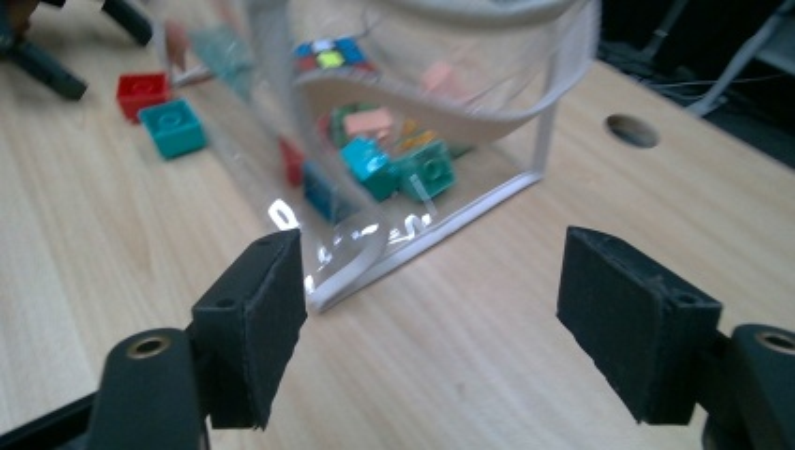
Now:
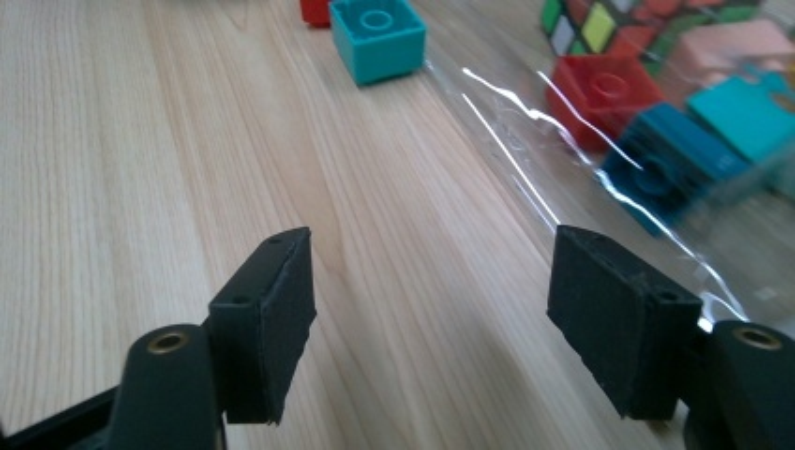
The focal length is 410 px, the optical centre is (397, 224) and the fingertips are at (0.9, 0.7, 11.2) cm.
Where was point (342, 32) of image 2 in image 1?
[147, 129]
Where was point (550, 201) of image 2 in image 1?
[277, 213]
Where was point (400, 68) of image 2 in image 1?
[188, 147]
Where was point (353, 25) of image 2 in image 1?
[154, 124]
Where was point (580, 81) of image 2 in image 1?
[288, 146]
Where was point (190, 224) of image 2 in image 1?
[47, 254]
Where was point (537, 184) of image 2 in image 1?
[271, 204]
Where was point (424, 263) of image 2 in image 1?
[199, 256]
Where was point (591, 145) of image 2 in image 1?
[296, 180]
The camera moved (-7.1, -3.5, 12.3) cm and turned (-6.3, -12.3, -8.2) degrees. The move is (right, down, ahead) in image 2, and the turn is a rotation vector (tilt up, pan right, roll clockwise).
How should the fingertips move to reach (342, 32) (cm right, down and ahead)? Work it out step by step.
In image 1: (147, 129)
Lens distortion: small
With the camera's turn undone = (147, 129) rotated by (6.3, 12.3, 8.2) degrees = (266, 65)
Parallax in x = 266 − 342 = -76 px
Pixels from centre = 266 − 397 = -131 px
Depth = (focal length × move right − pixels from centre × move ahead) / parallax = (410 × (-7.1) − (-131) × 12.3) / (-76) = (-2911 − (-1611.3)) / (-76) = -1299.7 / (-76) = 17.1 cm
Right of the camera = (x − centre x) × depth / focal length = (342 − 397) × 17.1 / 410 = -2.3 cm
Down from the camera = (y − centre y) × depth / focal length = (32 − 224) × 17.1 / 410 = -8.0 cm
Offset = (right, down, depth) − fingertips = (-2.3, -8.0, 17.1) − (0.9, 0.7, 11.2) = (-3.2, -8.7, 5.9) cm
Is that point where the fingertips would close? no
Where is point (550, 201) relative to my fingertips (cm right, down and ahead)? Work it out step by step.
In image 1: (277, 213)
Lens distortion: small
With the camera's turn undone = (277, 213) rotated by (6.3, 12.3, 8.2) degrees = (373, 158)
Parallax in x = 373 − 550 = -177 px
Pixels from centre = 373 − 397 = -24 px
Depth = (focal length × move right − pixels from centre × move ahead) / parallax = (410 × (-7.1) − (-24) × 12.3) / (-177) = (-2911 − (-295.2)) / (-177) = -2615.8 / (-177) = 14.8 cm
Right of the camera = (x − centre x) × depth / focal length = (550 − 397) × 14.8 / 410 = 5.5 cm
Down from the camera = (y − centre y) × depth / focal length = (201 − 224) × 14.8 / 410 = -0.8 cm
Offset = (right, down, depth) − fingertips = (5.5, -0.8, 14.8) − (0.9, 0.7, 11.2) = (4.6, -1.5, 3.6) cm
Is that point where the fingertips would close? no
